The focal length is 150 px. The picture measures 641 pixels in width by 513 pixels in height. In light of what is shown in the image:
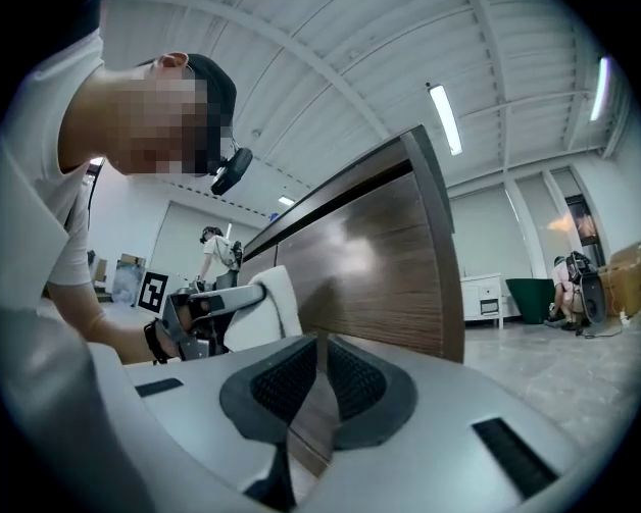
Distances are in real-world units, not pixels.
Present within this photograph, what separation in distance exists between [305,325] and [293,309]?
0.076 m

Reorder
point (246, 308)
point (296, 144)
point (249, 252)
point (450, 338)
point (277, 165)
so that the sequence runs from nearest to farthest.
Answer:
point (450, 338) → point (246, 308) → point (249, 252) → point (296, 144) → point (277, 165)

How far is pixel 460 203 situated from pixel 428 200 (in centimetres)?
387.0

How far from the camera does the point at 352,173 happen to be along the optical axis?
0.256 meters

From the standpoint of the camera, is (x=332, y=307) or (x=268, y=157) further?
(x=268, y=157)

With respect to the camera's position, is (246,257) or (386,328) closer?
(386,328)

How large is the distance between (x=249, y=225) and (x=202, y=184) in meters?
1.792

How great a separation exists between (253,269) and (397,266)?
0.517 meters

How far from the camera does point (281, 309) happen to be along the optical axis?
0.689 feet

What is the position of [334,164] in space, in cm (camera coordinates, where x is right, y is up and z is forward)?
(26.0, 175.4, 269.4)

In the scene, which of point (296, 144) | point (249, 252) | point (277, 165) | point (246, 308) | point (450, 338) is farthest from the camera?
point (277, 165)

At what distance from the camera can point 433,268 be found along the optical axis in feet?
0.452

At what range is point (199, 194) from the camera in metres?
3.403

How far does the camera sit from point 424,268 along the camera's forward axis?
0.478 ft

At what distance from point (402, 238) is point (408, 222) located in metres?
0.020

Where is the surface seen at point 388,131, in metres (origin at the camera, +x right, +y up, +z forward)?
(1.053, 1.967, 1.912)

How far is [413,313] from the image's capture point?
5.65 inches

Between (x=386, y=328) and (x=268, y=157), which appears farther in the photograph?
(x=268, y=157)

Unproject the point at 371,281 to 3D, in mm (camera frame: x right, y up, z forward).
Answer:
(66, -33, 194)

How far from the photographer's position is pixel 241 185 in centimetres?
322.8

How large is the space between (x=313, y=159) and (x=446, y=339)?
312.0cm

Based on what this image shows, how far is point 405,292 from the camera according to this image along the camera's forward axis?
157mm

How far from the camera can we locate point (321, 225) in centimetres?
30.2
